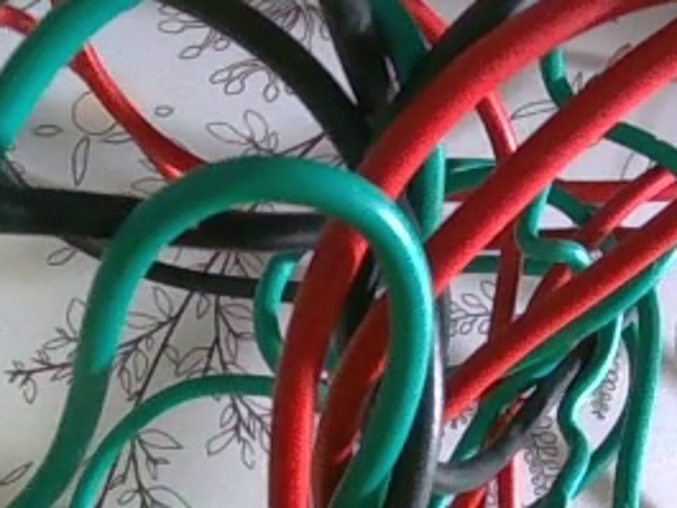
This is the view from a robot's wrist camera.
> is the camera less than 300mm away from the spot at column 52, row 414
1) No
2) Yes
2) Yes
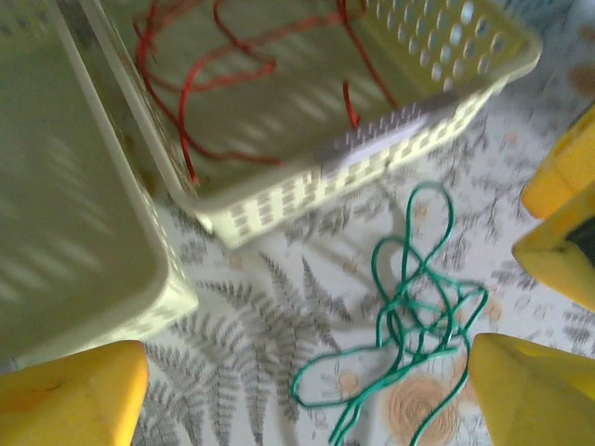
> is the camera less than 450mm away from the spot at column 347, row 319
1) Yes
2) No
1) Yes
